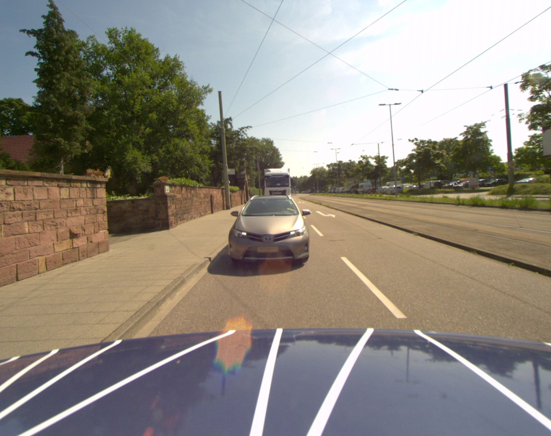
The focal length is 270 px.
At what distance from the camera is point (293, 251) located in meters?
5.57

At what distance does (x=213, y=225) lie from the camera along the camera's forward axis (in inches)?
527

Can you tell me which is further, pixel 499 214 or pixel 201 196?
pixel 201 196

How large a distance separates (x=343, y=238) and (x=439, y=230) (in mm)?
3521

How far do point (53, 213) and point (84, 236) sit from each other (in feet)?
3.25

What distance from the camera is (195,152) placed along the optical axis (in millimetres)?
29170

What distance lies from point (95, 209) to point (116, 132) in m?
21.6

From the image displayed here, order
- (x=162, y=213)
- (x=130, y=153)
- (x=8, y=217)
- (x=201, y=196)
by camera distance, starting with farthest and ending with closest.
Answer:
(x=130, y=153) → (x=201, y=196) → (x=162, y=213) → (x=8, y=217)

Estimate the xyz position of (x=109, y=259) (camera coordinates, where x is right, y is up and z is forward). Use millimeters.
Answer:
(-4270, -1057, 7124)

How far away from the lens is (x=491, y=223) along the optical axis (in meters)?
10.0

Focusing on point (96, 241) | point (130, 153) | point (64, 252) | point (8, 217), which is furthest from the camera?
point (130, 153)

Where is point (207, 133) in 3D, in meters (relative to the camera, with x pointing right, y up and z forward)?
(-10.67, 13.24, 41.26)

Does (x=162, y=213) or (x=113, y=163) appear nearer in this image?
(x=162, y=213)

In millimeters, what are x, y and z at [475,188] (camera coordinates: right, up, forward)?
(29805, 4405, 39266)

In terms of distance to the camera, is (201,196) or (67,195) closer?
(67,195)

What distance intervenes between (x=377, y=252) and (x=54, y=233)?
7430mm

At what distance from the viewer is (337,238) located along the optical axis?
9.40 m

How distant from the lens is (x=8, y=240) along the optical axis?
4763 millimetres

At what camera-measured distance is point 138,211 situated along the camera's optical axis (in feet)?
39.7

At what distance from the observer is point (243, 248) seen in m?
5.32

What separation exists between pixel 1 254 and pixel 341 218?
13489 millimetres

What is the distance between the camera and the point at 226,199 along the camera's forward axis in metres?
23.7

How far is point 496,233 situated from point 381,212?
8520mm
